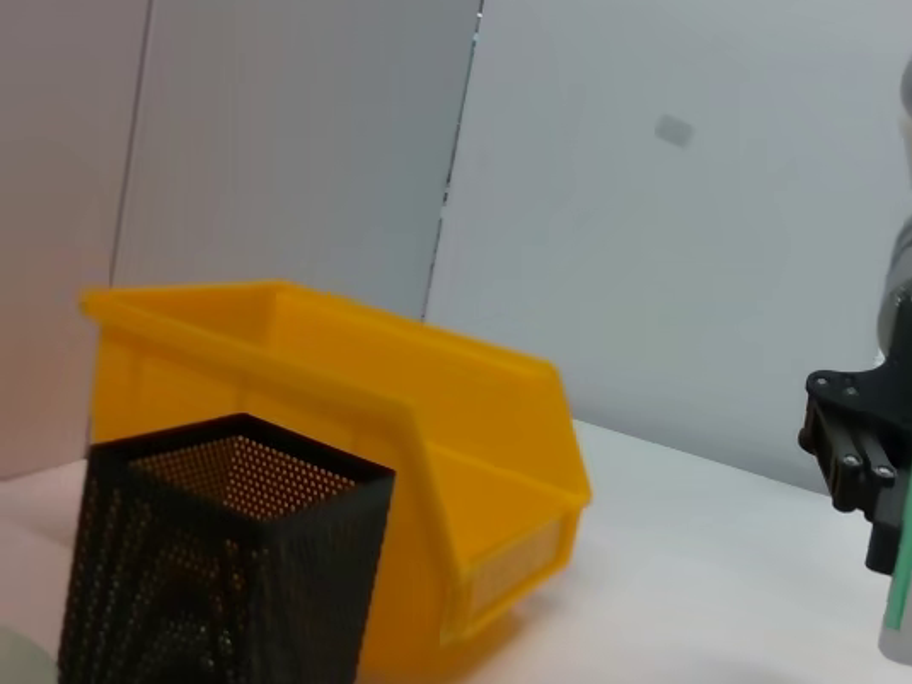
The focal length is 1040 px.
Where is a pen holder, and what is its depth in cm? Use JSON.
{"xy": [224, 565], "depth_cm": 30.8}
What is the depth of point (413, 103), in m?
0.87
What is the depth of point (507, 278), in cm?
96.3
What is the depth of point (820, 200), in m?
0.88
